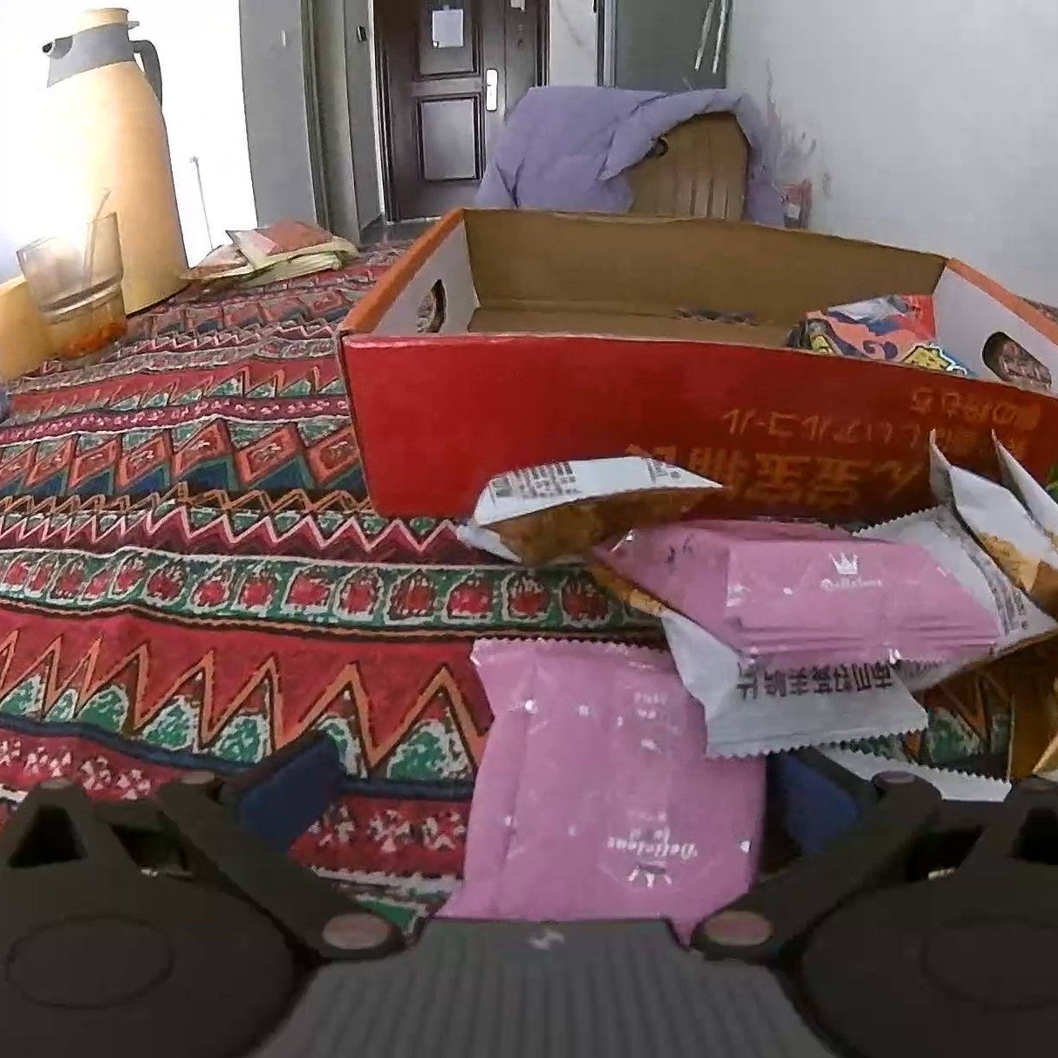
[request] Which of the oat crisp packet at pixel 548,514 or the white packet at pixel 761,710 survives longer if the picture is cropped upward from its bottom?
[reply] the oat crisp packet
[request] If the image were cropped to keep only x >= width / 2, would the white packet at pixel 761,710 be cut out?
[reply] no
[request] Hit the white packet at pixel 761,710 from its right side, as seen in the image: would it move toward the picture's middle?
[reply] yes
